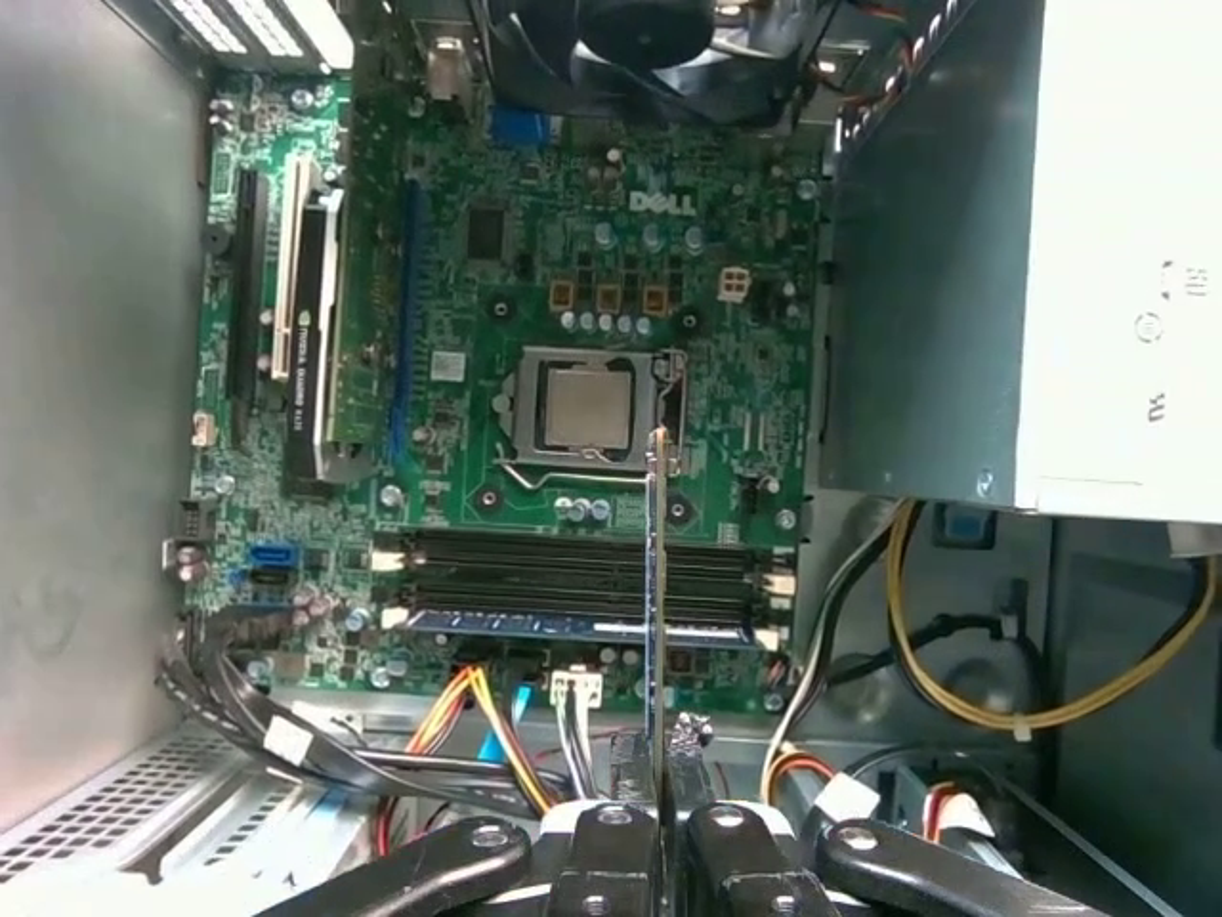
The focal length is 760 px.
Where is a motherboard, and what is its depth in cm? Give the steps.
Pixel: (468, 295)
Opposite edges: (199, 353), (807, 413)
Apparent size = sqrt((807 - 199)^2 + (413 - 353)^2) = 611 px
Physical size ≈ 24.4 cm
Distance from the camera = focal length * physical size / apparent size = 760 * 24.4 / 611 = 30.4 cm
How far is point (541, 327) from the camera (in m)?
0.30
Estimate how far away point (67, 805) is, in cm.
23.4
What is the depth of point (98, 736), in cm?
25.6
